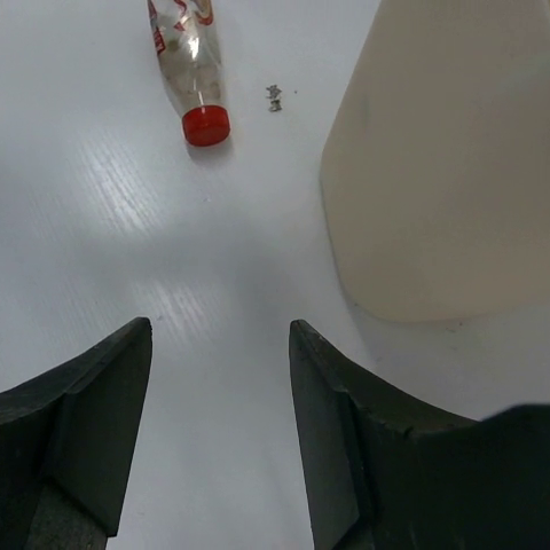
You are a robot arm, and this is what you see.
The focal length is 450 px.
Query: Tell me whether the bin @ (455, 172) is left or right of the end effector.
Result: right
Query: find the forward offset of the bin @ (455, 172) from the fingertips along the tool axis
Result: 6.9 cm
